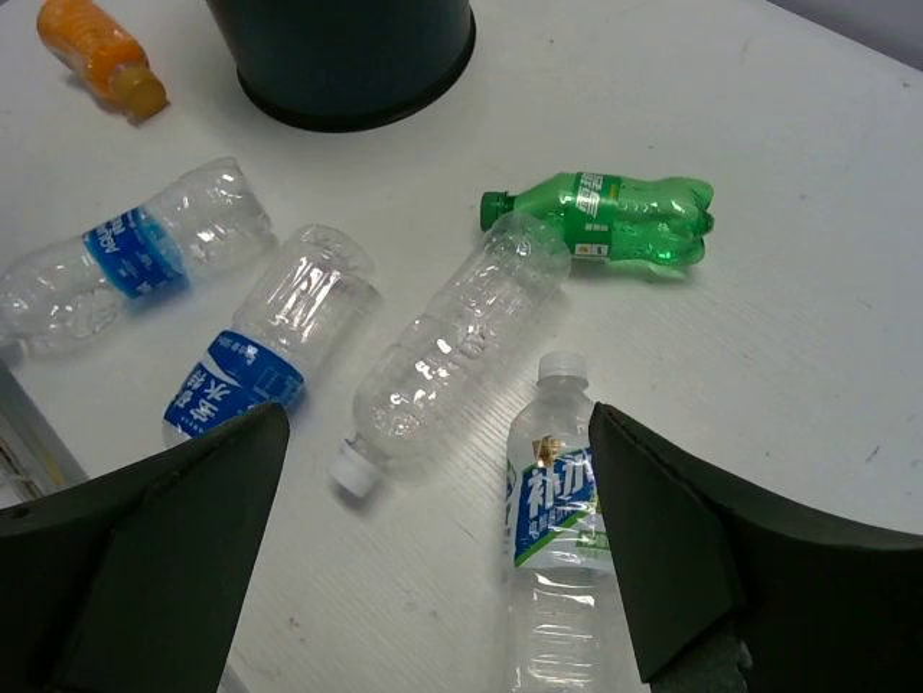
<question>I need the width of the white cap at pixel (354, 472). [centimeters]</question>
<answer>approx. 2.9 centimetres</answer>
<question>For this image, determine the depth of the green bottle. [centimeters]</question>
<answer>approx. 38.1 centimetres</answer>
